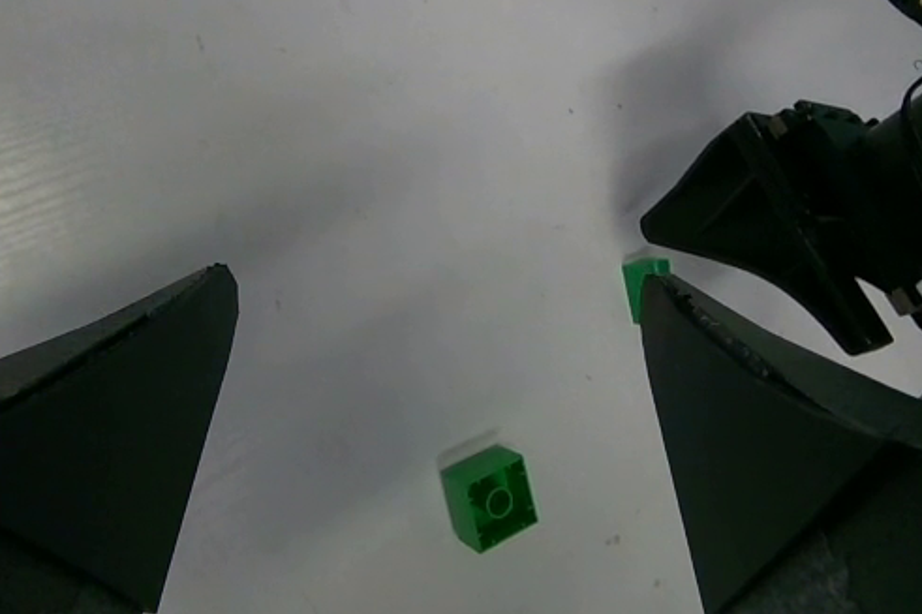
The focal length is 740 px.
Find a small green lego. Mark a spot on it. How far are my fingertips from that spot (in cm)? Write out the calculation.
Where the fingertips would meet: pixel (435, 285), depth: about 14.9 cm
Small green lego: pixel (491, 502), depth: about 31.9 cm
Forward = object depth - fingertip depth = 31.9 - 14.9 = 17.0 cm
Right of the fingertips: about 1.7 cm
Down from the fingertips: about 11.5 cm
Distance = sqrt(forward^2 + right^2 + down^2) = sqrt(17.0^2 + 1.7^2 + 11.5^2) = 20.6 cm
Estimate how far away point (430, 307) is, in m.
0.329
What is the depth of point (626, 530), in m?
0.375
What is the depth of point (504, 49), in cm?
35.8
